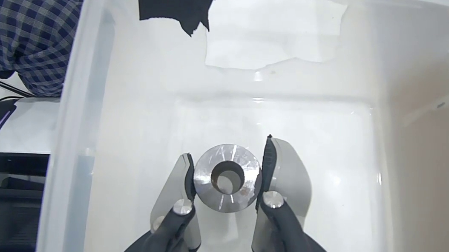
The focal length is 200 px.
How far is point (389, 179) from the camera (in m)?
0.156
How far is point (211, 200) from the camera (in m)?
0.108
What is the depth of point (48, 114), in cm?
42.3
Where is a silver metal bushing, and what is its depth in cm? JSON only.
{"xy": [227, 171], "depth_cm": 11.9}
